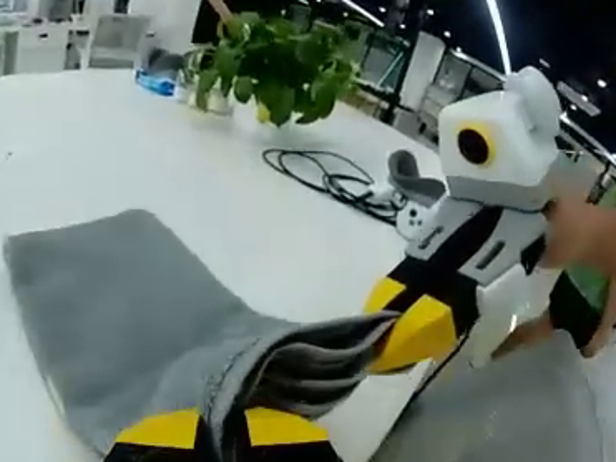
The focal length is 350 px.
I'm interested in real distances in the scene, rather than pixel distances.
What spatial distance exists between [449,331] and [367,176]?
0.704 m

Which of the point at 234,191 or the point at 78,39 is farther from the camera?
the point at 78,39

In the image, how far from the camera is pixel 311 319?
367 mm

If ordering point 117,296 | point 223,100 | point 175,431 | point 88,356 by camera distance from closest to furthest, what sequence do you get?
point 175,431 < point 88,356 < point 117,296 < point 223,100

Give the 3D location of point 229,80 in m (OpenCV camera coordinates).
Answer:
(-0.156, -0.325, 0.696)

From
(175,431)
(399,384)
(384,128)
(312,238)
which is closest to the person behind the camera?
(175,431)

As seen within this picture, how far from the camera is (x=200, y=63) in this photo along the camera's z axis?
2.378 ft

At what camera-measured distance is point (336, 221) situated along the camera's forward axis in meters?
0.582

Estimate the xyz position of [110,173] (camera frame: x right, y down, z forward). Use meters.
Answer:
(-0.281, -0.087, 0.445)

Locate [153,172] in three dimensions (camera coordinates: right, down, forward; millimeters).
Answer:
(-232, -93, 494)

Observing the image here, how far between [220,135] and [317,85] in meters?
0.236

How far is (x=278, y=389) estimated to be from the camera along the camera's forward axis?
0.134 m

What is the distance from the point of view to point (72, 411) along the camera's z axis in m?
0.177

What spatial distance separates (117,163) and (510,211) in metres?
0.511

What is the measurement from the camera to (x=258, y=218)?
1.625 feet

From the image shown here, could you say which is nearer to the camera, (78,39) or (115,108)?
(115,108)

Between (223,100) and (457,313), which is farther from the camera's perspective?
(223,100)

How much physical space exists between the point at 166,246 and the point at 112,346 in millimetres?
144

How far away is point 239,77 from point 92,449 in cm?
69.3

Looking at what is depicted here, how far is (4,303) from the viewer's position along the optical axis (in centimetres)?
21.2

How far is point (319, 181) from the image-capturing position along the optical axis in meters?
0.703

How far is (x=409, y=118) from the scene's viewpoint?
3.187 metres

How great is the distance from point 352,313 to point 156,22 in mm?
3467
